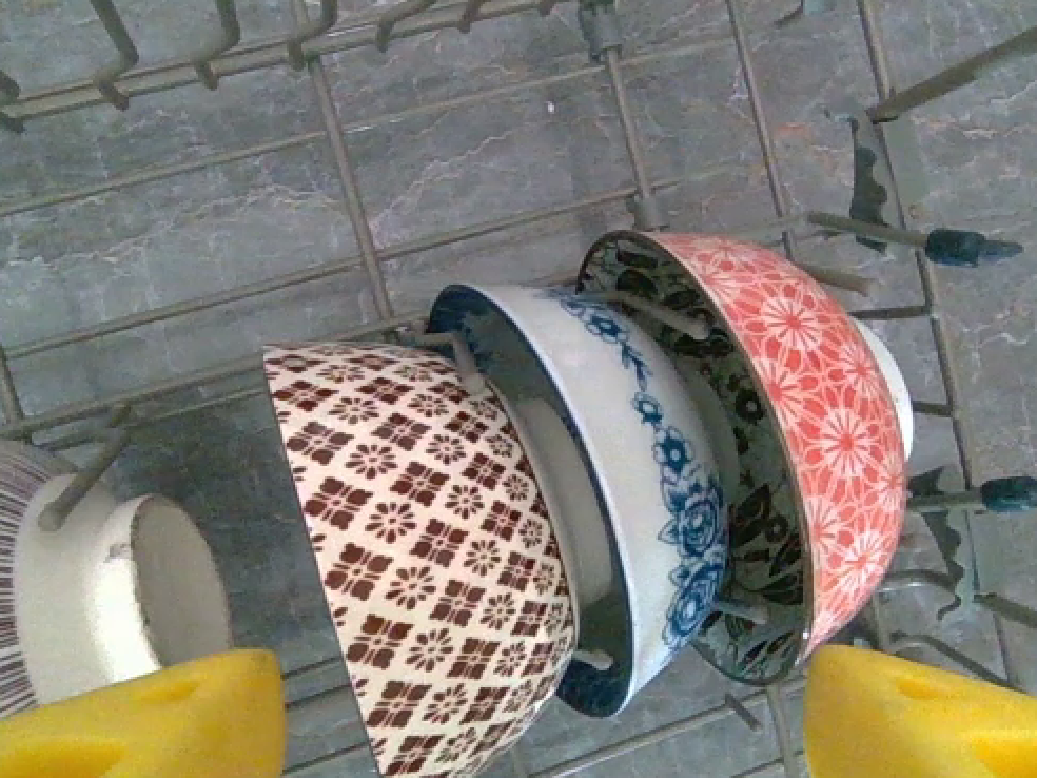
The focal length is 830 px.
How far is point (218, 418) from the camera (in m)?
0.275
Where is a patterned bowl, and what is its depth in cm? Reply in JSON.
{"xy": [441, 572], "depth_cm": 15.2}
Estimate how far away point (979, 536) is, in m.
0.237
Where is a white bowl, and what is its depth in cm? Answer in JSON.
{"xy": [549, 346], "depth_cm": 17.6}
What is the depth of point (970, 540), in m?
0.237
